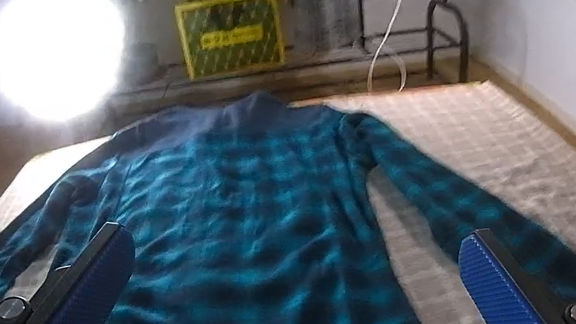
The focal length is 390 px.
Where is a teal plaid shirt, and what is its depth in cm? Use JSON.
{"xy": [253, 243], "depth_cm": 51.6}
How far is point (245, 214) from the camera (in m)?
0.57
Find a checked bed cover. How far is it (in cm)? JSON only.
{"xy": [534, 173], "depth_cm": 47.5}
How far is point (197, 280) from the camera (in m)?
0.46
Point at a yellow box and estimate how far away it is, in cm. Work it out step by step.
Pixel: (230, 36)
Edges: (180, 37), (279, 21)
Size in pixels = sqrt((279 - 180)^2 + (37 - 21)^2) = 100 px
Actual size ≈ 34.4 cm
Depth = focal length * actual size / size in pixels = 390 * 34.4 / 100 = 134.2 cm
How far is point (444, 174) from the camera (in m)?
0.54
